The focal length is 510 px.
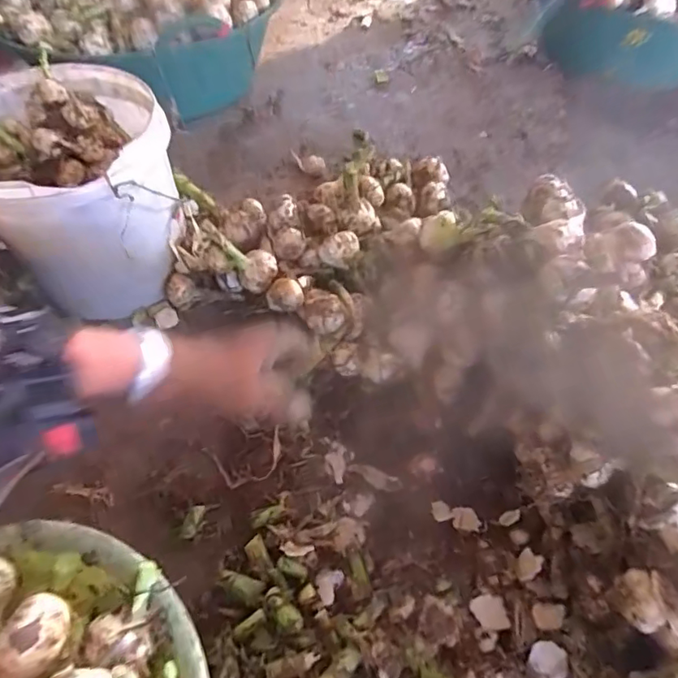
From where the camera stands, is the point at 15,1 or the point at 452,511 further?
the point at 15,1

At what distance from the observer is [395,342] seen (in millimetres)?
638

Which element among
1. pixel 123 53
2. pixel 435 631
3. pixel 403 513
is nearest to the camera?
pixel 435 631

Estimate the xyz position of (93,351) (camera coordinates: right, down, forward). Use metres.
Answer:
(-0.167, 0.009, 0.367)

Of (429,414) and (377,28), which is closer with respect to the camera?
(429,414)

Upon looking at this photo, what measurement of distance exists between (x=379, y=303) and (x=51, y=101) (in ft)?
1.60

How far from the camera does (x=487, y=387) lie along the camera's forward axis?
574 millimetres

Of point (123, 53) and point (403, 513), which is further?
point (123, 53)

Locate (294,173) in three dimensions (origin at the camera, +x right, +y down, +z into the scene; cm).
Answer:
(-7.8, -30.3, 94.9)

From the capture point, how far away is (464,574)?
0.51 meters

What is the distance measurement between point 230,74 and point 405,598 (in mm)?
956

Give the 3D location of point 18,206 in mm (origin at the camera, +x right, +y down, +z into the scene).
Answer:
(-331, -137, 560)

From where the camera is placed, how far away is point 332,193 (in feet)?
2.74

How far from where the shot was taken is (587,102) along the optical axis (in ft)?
3.50

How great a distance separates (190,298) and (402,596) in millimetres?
471

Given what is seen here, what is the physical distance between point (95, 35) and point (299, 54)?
19.07 inches

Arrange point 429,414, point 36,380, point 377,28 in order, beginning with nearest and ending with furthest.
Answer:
point 36,380, point 429,414, point 377,28

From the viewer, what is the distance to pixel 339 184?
0.83 m

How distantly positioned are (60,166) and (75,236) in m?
0.10

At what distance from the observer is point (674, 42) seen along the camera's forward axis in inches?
39.46

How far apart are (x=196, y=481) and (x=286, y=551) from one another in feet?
0.47

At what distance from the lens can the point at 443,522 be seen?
0.55 meters

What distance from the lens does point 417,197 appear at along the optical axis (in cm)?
84.4
